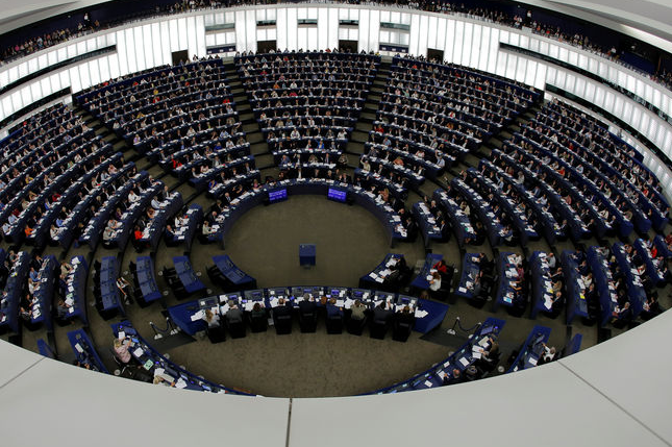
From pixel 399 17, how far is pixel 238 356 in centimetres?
2522

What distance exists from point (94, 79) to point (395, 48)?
18.6 m

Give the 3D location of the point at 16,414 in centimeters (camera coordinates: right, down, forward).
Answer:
(-159, 95, 252)

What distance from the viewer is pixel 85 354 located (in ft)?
42.4

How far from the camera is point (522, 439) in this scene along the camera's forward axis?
7.95ft

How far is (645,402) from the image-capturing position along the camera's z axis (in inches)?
105

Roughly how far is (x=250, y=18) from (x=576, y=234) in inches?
952

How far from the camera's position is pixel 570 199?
1982 centimetres

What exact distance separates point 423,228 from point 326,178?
5158 millimetres

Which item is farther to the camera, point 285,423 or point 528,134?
point 528,134

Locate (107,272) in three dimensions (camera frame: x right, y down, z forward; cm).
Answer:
(-708, 152, 1566)

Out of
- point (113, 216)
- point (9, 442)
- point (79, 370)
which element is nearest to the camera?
point (9, 442)

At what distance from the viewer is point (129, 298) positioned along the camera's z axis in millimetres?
15842

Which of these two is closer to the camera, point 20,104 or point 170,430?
point 170,430

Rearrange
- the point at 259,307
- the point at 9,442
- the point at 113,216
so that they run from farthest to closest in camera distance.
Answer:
the point at 113,216 → the point at 259,307 → the point at 9,442

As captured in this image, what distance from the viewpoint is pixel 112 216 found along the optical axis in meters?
18.6

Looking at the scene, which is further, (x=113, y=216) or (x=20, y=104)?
(x=20, y=104)

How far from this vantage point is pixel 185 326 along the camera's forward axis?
14592 millimetres

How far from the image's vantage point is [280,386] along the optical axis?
44.4 ft

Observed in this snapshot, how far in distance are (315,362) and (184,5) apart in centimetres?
2521

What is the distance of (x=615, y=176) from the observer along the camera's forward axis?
2000cm

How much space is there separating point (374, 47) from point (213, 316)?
81.1 ft

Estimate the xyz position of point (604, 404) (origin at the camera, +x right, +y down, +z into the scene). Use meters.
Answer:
(1.34, 0.91, 2.65)
